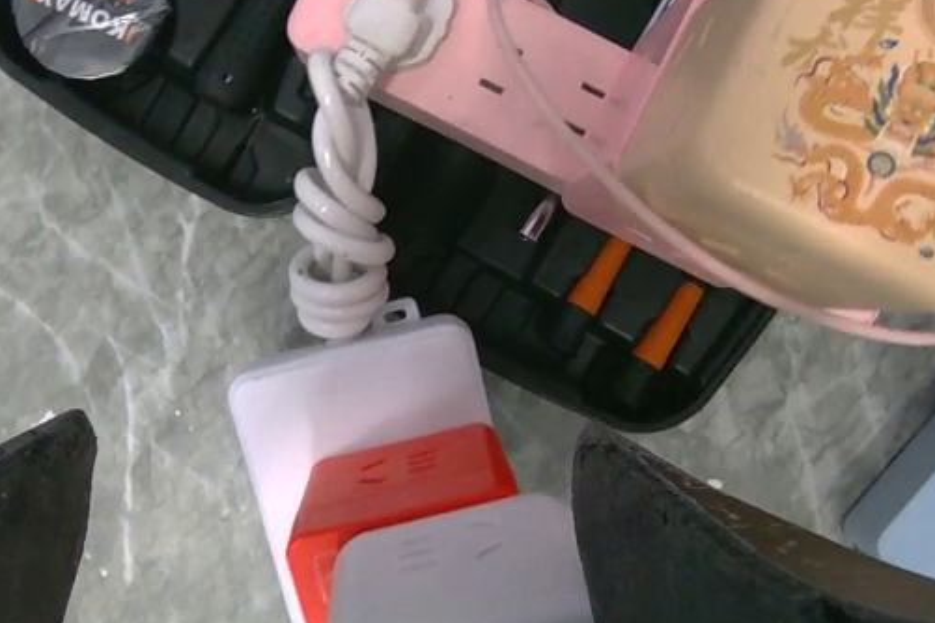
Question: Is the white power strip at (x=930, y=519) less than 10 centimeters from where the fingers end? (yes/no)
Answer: No.

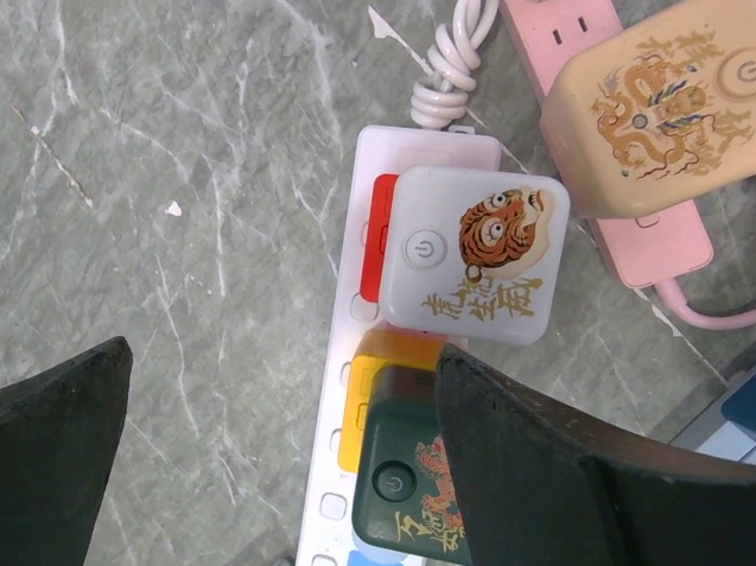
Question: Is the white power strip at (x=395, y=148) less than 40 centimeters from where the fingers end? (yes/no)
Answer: Yes.

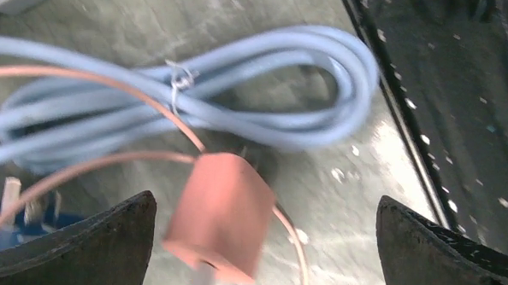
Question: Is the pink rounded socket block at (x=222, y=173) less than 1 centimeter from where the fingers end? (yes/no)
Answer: No.

